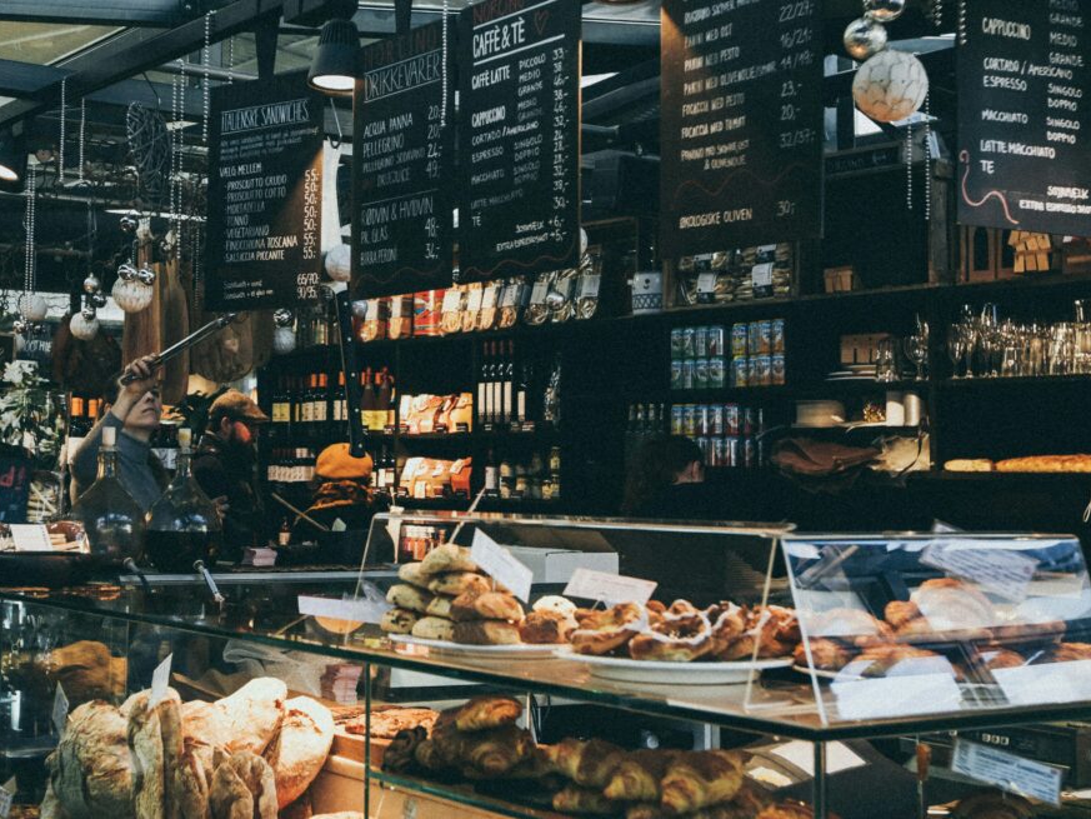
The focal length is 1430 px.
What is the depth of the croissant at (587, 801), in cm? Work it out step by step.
Endpoints: (552, 796), (622, 809)
Physical size ≈ 10.2 cm
Size in the image = sqrt((622 - 552)^2 + (809 - 796)^2) = 71 px
Distance = focal length * physical size / size in the image = 1430 * 10.2 / 71 = 205.4 cm
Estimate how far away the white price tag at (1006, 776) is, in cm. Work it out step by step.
Endpoints: (951, 755), (1061, 789)
Physical size ≈ 14.7 cm
Size in the image = sqrt((1061 - 951)^2 + (789 - 755)^2) = 115 px
Distance = focal length * physical size / size in the image = 1430 * 14.7 / 115 = 182.8 cm
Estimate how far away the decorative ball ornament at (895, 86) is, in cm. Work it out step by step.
Endpoints: (851, 87), (929, 87)
Physical size ≈ 18.9 cm
Size in the image = 929 - 851 = 78 px
Distance = focal length * physical size / size in the image = 1430 * 18.9 / 78 = 346.5 cm
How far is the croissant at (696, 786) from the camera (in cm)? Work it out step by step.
Endpoints: (659, 782), (744, 782)
Physical size ≈ 11.5 cm
Size in the image = 744 - 659 = 85 px
Distance = focal length * physical size / size in the image = 1430 * 11.5 / 85 = 193.5 cm
